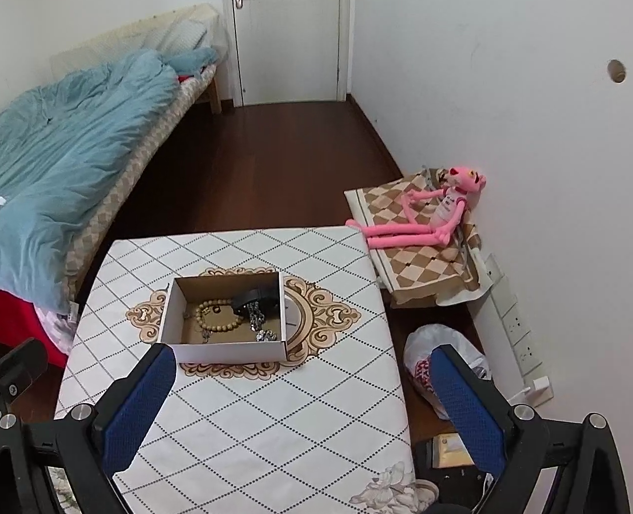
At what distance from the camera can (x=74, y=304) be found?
539 mm

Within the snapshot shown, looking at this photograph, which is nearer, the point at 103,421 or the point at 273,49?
the point at 103,421

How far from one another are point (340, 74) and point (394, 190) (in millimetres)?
1684

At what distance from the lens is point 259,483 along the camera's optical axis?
1.036 feet

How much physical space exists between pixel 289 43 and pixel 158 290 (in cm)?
222.4

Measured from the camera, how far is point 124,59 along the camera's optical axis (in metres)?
1.365

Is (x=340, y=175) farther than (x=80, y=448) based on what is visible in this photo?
Yes

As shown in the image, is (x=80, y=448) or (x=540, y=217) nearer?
(x=80, y=448)

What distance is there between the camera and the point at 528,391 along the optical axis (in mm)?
525

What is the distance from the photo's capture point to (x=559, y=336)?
505 mm

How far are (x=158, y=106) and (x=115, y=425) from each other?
51.42 inches

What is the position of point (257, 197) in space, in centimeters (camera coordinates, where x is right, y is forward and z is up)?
(-28.5, 144.0, 28.7)

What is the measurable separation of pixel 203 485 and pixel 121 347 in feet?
0.892

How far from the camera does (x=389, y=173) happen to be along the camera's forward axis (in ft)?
5.287

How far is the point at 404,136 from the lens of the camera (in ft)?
4.485

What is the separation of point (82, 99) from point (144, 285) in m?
1.656

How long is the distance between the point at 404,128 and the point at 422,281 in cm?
86.9

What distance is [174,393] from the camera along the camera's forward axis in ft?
1.287

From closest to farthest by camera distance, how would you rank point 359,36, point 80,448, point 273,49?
point 80,448, point 359,36, point 273,49

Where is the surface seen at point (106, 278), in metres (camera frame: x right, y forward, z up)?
(-0.437, 0.531, -0.044)

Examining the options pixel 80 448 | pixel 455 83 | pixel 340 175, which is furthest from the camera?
pixel 340 175

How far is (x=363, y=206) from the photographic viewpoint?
1029mm

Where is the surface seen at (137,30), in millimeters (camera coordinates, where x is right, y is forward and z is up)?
(-1303, 1511, 1697)
